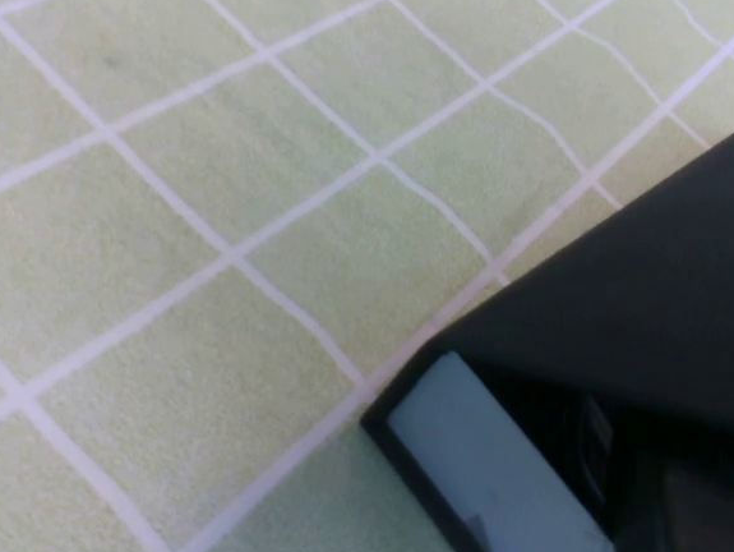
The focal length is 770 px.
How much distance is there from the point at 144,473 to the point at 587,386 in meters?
0.08

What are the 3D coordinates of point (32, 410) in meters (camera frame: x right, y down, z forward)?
(-0.057, 0.023, 0.132)

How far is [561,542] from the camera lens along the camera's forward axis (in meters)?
0.12

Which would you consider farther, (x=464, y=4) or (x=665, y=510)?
(x=464, y=4)

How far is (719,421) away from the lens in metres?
0.10

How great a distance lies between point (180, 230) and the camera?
16.1 centimetres

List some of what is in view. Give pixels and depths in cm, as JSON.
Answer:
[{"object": "case", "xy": [663, 281], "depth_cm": 12.1}]

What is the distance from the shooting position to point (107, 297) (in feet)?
0.48

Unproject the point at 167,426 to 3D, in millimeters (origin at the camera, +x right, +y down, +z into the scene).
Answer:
(-35, 27, 137)

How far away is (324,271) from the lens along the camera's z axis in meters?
0.17

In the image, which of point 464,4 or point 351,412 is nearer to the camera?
point 351,412

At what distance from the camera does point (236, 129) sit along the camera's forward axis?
18.0cm

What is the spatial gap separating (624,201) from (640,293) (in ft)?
0.32

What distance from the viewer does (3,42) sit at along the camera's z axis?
172 mm

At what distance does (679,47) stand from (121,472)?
21.7cm

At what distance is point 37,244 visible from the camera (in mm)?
149

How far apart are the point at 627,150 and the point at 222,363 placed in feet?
0.45

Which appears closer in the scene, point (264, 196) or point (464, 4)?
point (264, 196)
